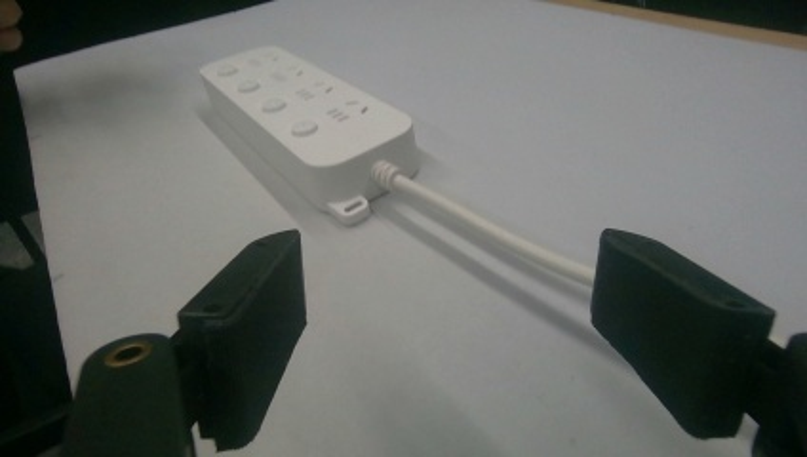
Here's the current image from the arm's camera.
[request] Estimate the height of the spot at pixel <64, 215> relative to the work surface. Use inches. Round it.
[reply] 0 inches
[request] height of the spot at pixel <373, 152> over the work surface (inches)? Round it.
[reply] 1 inch
